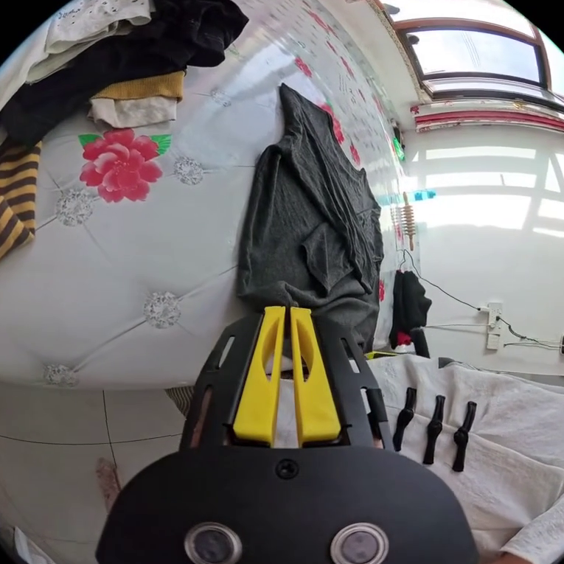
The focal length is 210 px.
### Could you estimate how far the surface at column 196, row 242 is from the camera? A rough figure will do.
roughly 21 centimetres

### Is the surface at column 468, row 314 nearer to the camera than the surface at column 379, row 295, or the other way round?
the surface at column 379, row 295

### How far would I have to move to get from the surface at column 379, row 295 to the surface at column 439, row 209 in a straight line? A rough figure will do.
roughly 135 centimetres

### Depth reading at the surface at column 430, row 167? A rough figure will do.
roughly 148 centimetres

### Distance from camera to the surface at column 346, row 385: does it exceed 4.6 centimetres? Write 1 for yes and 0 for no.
1

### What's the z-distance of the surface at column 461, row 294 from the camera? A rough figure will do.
roughly 115 centimetres

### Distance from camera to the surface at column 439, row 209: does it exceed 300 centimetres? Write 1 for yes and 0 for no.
0

